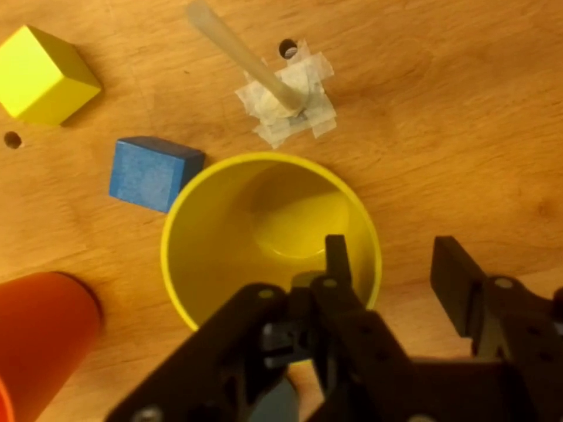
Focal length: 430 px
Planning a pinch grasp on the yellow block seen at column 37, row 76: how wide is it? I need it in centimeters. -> 4
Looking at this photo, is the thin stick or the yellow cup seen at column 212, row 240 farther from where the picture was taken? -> yellow cup
